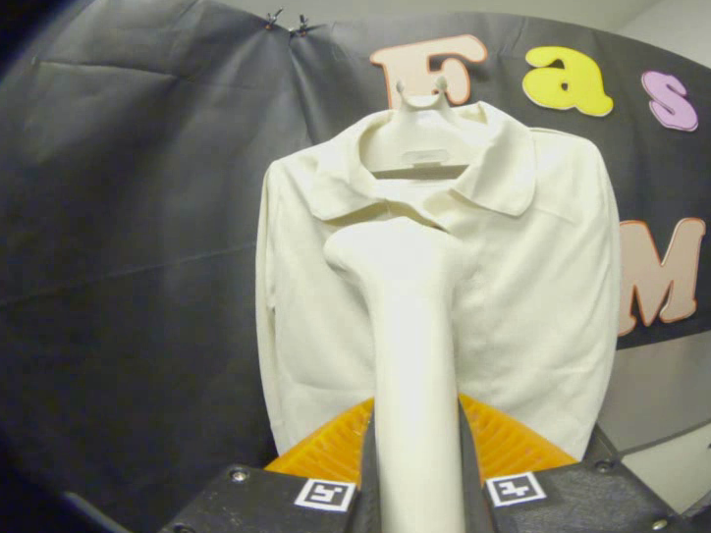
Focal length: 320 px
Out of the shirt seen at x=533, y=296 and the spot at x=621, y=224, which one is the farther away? spot at x=621, y=224
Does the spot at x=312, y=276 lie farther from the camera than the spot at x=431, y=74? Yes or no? No.
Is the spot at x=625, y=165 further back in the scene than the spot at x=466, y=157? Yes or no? Yes.
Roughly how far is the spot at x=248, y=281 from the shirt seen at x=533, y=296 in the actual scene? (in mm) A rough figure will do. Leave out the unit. 444
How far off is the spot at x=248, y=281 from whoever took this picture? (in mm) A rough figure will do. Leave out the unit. 538
